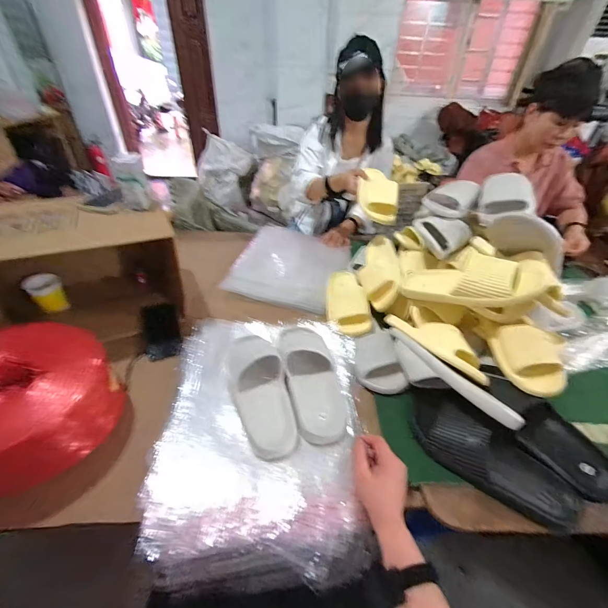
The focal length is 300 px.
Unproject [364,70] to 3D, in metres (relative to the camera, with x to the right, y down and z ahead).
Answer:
(0.218, -0.837, 1.074)

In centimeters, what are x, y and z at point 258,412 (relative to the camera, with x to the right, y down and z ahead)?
(-8.2, 19.6, 54.0)

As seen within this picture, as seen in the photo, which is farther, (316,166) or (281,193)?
(281,193)

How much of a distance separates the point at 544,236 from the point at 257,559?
760mm

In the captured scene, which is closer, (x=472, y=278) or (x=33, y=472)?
(x=33, y=472)

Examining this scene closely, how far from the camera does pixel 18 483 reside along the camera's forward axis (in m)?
0.438

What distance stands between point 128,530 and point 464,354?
63.5cm

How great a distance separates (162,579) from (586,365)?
1.009 meters

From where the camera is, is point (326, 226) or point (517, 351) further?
point (326, 226)

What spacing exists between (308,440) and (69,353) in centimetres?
52.5

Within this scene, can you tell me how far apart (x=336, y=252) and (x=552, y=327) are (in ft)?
2.136

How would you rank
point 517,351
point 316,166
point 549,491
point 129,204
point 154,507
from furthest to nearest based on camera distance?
point 316,166 → point 129,204 → point 517,351 → point 549,491 → point 154,507

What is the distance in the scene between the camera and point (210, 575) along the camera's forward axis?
42.6 centimetres

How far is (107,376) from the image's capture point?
52.2cm

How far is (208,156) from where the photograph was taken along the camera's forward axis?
256.6 centimetres

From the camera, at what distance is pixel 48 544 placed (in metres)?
0.399

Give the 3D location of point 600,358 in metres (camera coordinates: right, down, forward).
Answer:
(0.772, 0.141, 0.780)

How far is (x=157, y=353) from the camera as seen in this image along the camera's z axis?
67.7cm

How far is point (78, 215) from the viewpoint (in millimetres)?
657

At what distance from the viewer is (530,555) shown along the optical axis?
0.906m

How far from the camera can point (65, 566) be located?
413mm

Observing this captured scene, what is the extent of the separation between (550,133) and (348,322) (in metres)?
1.079

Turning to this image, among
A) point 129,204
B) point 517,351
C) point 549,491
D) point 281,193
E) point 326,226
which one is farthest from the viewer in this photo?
point 281,193
